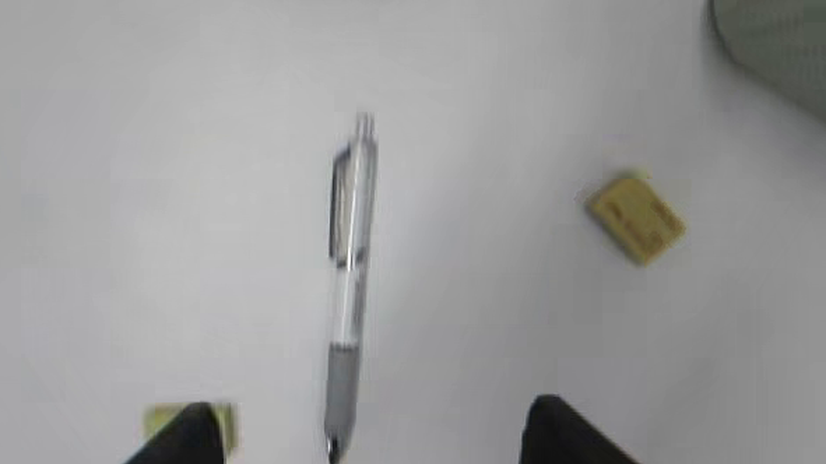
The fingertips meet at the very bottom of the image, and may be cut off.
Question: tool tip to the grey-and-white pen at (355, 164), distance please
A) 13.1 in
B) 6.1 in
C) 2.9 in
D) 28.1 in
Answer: B) 6.1 in

